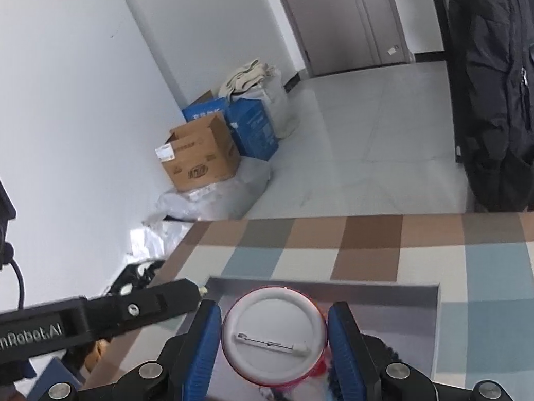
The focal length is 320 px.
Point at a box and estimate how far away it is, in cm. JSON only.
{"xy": [200, 153], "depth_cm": 114.4}
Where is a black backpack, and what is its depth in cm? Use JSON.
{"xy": [503, 67], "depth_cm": 27.3}
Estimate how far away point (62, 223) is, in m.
0.890
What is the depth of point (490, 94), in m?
0.317
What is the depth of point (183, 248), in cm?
41.4
